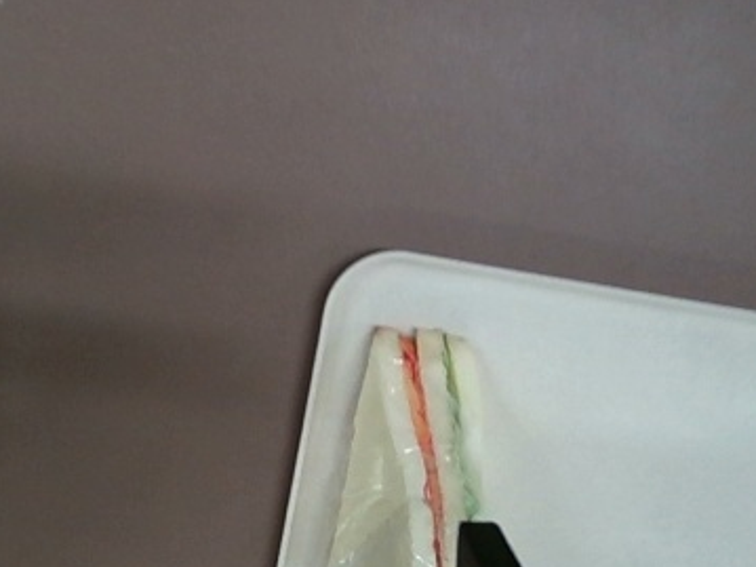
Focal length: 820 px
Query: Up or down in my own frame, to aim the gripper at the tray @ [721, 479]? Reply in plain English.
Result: Move down.
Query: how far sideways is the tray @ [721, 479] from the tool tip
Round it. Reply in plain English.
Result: Estimate: 24 cm right.
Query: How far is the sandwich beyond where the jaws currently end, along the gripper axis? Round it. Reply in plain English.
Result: Estimated 20 cm.
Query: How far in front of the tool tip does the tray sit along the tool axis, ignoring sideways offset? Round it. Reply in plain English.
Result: That'd be 24 cm.
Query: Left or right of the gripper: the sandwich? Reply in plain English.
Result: The sandwich? right.
